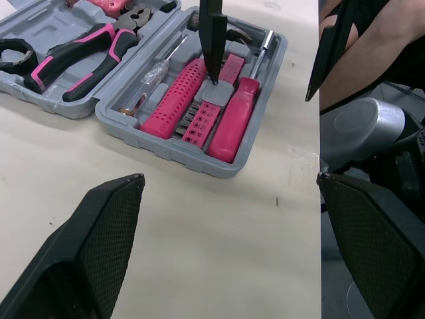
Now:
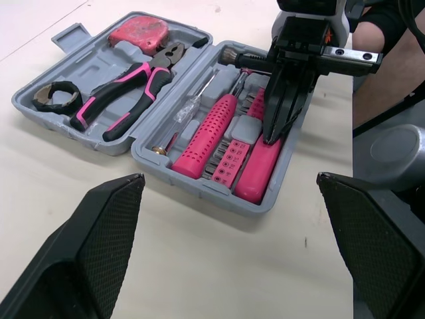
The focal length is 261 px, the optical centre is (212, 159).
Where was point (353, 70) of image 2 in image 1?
moved
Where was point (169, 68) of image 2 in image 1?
[135, 30]
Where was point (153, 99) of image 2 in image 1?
[118, 61]
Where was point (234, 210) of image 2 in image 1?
[206, 170]
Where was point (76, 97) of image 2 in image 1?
[29, 55]
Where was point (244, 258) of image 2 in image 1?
[217, 216]
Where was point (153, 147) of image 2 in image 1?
[120, 108]
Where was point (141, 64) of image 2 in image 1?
[104, 24]
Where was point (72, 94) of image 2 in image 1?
[24, 53]
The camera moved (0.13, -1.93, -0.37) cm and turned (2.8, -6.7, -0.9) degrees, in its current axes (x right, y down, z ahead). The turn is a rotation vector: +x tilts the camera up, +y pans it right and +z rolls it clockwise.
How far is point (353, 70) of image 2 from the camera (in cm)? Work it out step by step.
Match in image 1: it moved, so can't triangulate
Depth by eye: about 18.3 cm
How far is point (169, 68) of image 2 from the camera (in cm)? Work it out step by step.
Match in image 1: (135, 30)
Lens distortion: small
With the camera's turn undone = (135, 30) rotated by (-2.8, 6.7, 0.9) degrees = (170, 48)
Shift in y = 48 - 68 = -20 px
Pixels from centre = 48 - 159 = -111 px
Depth = (focal length * move down - pixels from centre * move ahead) / shift = (261 * (-1.93) - (-111) * (-0.37)) / (-20) = (-503.73 - 41.07) / (-20) = -544.8 / (-20) = 27.2 cm
